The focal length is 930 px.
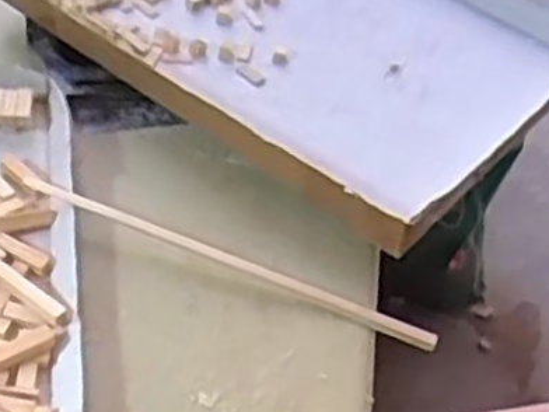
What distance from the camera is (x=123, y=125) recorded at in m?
0.70

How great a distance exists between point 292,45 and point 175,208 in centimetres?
19.4

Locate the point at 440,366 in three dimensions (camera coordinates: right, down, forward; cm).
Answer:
(25.9, 25.3, 150.2)

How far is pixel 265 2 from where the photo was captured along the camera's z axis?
79.4 centimetres

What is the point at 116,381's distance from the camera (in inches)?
21.25

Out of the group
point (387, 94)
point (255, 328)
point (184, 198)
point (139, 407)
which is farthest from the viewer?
point (387, 94)

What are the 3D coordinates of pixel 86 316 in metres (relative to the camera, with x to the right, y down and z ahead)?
(-0.116, 0.068, 0.566)

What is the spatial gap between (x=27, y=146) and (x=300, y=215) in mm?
199

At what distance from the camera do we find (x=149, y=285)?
1.958 feet

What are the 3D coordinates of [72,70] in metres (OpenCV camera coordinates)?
(-0.153, -0.103, 0.700)

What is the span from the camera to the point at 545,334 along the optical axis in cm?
163.5

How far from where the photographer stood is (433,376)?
1.49m

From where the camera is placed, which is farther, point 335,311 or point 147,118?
point 147,118

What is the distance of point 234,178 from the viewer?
2.217ft

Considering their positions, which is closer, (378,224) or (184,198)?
(378,224)

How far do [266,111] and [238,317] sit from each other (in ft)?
0.59

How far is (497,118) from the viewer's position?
73.6cm

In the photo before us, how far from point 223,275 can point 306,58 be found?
0.23 meters

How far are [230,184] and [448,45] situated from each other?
240mm

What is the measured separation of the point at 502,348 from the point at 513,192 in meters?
0.42

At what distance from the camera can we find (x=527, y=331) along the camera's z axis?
5.272 feet

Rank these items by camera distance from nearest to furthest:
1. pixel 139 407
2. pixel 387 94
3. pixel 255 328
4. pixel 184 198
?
pixel 139 407, pixel 255 328, pixel 184 198, pixel 387 94

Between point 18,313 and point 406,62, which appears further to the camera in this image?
point 406,62
